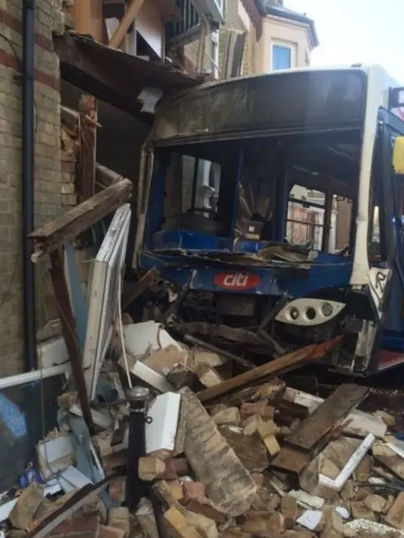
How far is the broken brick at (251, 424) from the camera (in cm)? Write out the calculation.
Endpoints: (251, 415), (251, 434)
Actual size ≈ 14.0 cm
Apparent size = 434 - 415 = 19 px
Focal length ≈ 540 px
Depth = focal length · actual size / apparent size = 540 · 14.0 / 19 = 397.9 cm
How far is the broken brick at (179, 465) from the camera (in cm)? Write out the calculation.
Endpoints: (180, 457), (180, 476)
Actual size ≈ 12.4 cm
Apparent size = 476 - 457 = 19 px
Depth = focal length · actual size / apparent size = 540 · 12.4 / 19 = 352.4 cm
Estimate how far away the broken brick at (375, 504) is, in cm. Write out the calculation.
Endpoints: (366, 496), (385, 508)
Actual size ≈ 15.3 cm
Apparent size = √((385 - 366)² + (508 - 496)²) = 22 px
Depth = focal length · actual size / apparent size = 540 · 15.3 / 22 = 375.5 cm
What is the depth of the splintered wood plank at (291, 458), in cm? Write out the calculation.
Endpoints: (275, 455), (307, 464)
Actual size ≈ 22.8 cm
Apparent size = √((307 - 275)² + (464 - 455)²) = 33 px
Depth = focal length · actual size / apparent size = 540 · 22.8 / 33 = 373.1 cm
